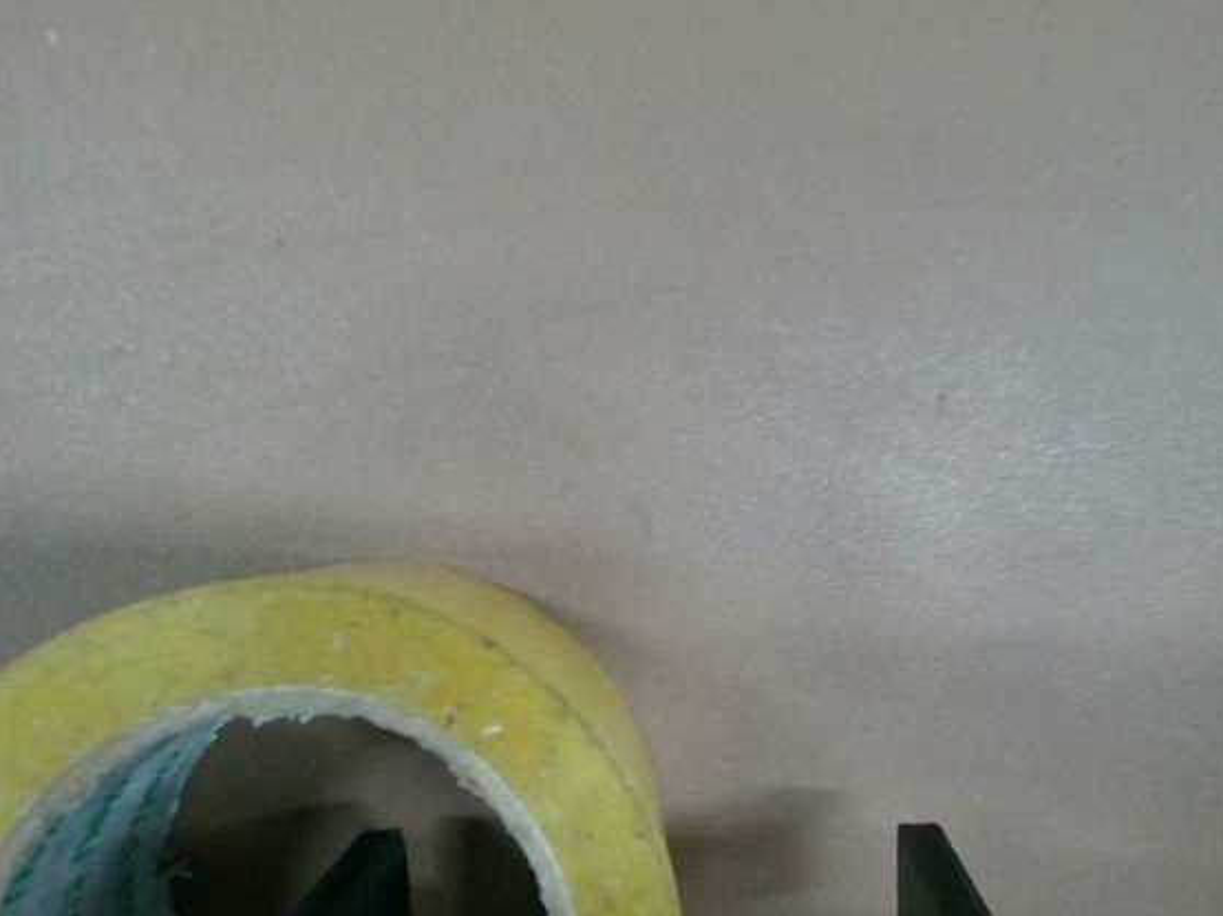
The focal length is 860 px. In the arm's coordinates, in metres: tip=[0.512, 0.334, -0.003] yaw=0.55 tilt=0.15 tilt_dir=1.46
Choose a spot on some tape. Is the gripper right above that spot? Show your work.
Tape: pixel (427, 652)
Going straight down, the gripper lands at: (653, 844)
Error right in the picture: about -0.029 m
Error up in the picture: about 0.044 m
Picture right, in the arm's axes = (cos(yaw), sin(yaw)) = (cos(0.55), sin(0.55)) = (0.853, 0.523)
Picture up, in the arm's axes = (-sin(yaw), cos(yaw)) = (-0.523, 0.853)
Move = error right * picture right + error up * picture up = -0.029 * (0.853, 0.523) + 0.044 * (-0.523, 0.853) = (-0.048, 0.022) m
Target = tip + move = (0.512, 0.334) + (-0.048, 0.022) = (0.464, 0.356) m
Distance to move = sqrt((-0.048)^2 + 0.022^2) = 0.053 m
Lined up (within 0.02 m)? 0.053 >= 0.02, so no
